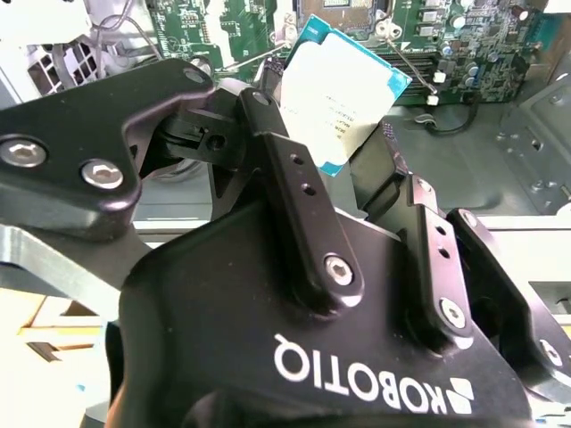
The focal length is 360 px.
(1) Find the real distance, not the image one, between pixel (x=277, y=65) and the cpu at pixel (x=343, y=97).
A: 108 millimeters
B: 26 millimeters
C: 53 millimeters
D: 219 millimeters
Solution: B
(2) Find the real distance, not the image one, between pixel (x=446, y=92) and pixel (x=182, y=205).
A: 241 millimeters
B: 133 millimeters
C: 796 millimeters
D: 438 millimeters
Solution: A
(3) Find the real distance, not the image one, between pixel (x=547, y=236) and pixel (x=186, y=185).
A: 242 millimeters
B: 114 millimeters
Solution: A
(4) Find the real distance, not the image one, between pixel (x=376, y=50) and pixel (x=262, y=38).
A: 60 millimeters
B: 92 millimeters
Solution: B
